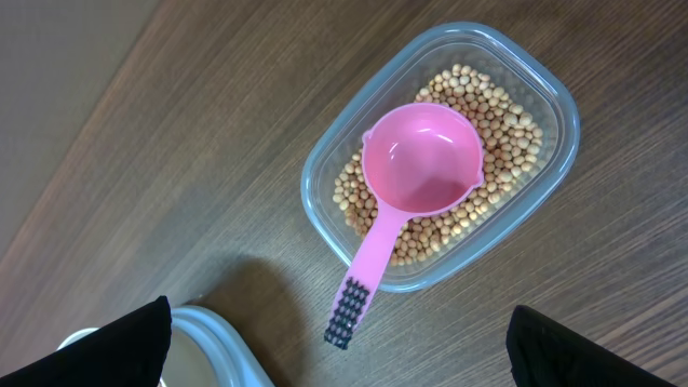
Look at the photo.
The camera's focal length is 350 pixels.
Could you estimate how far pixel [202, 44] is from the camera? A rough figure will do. around 14 inches
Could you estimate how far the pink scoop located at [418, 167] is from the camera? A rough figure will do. around 9 inches
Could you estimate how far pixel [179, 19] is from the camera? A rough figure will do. around 15 inches
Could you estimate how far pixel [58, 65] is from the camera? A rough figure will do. around 16 inches
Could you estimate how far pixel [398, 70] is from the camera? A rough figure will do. around 8 inches
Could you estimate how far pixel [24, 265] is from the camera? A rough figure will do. around 19 inches
